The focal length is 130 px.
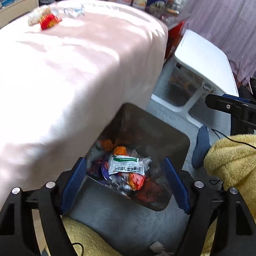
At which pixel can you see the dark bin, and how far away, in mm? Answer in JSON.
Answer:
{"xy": [146, 158], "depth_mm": 462}

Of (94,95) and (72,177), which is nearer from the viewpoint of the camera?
(72,177)

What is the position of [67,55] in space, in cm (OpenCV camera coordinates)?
(-7.6, -9.1, 13.4)

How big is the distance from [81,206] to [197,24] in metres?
1.872

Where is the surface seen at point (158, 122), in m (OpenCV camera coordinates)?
(0.073, -0.013, 0.309)

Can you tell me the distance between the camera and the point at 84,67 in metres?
0.129

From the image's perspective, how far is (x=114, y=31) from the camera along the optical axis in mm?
179

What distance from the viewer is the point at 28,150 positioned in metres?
0.083

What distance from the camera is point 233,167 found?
27.1cm

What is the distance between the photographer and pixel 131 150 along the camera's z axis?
493 millimetres

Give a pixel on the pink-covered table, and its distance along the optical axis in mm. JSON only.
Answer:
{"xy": [51, 83], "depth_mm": 111}

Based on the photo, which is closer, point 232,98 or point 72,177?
point 72,177

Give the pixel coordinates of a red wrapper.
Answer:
(49, 22)

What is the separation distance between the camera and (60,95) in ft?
0.353

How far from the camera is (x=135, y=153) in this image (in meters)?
0.487

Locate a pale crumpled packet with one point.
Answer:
(37, 15)

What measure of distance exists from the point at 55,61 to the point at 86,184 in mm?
406

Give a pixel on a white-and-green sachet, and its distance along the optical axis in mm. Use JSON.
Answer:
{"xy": [125, 165], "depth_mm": 409}

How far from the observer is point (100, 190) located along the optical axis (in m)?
0.413

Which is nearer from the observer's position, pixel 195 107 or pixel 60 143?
pixel 60 143

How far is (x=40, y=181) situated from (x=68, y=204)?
0.221 ft

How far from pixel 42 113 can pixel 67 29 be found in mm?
187
